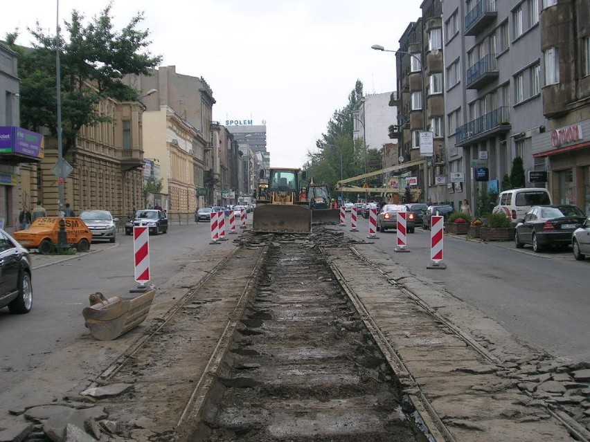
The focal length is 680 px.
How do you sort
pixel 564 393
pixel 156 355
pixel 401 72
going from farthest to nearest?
pixel 401 72 > pixel 156 355 > pixel 564 393

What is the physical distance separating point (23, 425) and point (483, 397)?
12.0 ft

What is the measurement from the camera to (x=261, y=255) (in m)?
20.1

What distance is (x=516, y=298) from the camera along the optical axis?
1167 centimetres

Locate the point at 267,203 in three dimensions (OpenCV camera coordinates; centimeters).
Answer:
(-130, -82, 3250)

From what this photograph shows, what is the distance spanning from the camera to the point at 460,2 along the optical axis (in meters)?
48.9

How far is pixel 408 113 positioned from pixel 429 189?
11.8 metres

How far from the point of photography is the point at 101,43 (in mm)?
38031

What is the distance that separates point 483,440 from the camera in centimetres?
474

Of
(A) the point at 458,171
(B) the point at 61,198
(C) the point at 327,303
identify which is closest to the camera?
(C) the point at 327,303

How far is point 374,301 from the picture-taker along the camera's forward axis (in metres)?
11.4

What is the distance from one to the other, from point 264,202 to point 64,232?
12.5 meters

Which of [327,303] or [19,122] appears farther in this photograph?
[19,122]

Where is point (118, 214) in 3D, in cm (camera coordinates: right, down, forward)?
(-1434, -56, 5544)

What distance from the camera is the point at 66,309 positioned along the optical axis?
37.1ft

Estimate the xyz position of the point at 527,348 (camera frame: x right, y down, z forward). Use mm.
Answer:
(2562, 1413, 7543)

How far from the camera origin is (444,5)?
53562mm

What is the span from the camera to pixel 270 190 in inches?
1373

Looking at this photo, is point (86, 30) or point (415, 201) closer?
point (86, 30)

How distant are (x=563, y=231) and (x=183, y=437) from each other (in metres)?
18.7

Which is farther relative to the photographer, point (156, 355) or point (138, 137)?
point (138, 137)

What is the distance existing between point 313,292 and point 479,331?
4.47 metres

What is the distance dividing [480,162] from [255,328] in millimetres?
36001
